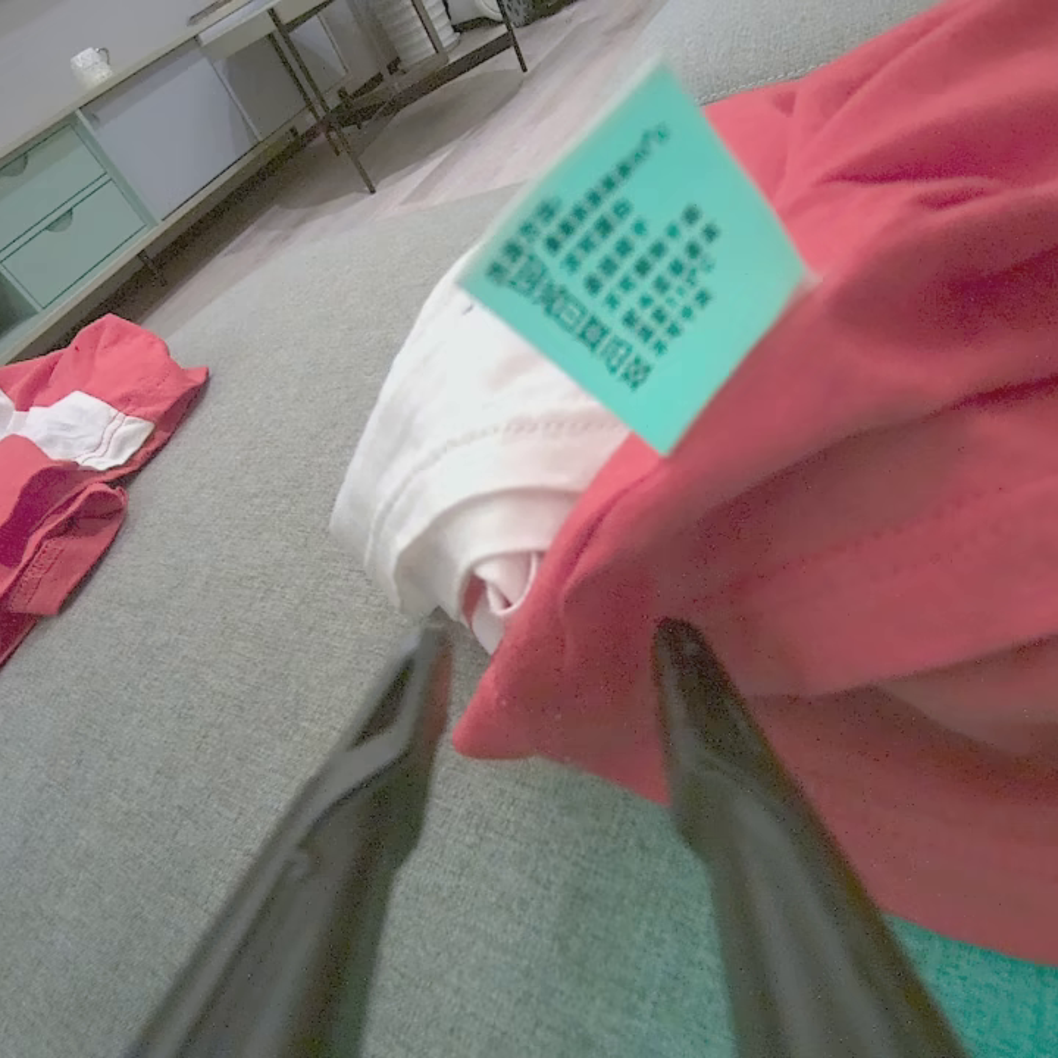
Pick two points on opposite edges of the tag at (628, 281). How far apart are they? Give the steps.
True span ≈ 2.6 cm
Opposite edges: (559, 366), (732, 155)
Apparent span = sqrt((732 - 559)^2 + (366 - 155)^2) = 273 px
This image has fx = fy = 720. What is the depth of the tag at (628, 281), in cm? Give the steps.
Depth = focal length * true span / apparent span = 720 * 2.6 / 273 = 6.9 cm
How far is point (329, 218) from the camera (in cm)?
195.9
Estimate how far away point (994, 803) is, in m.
0.104
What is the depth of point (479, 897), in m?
0.135
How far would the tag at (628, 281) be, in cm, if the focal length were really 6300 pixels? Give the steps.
Depth = focal length * true span / apparent span = 6300 * 2.6 / 273 = 60.0 cm
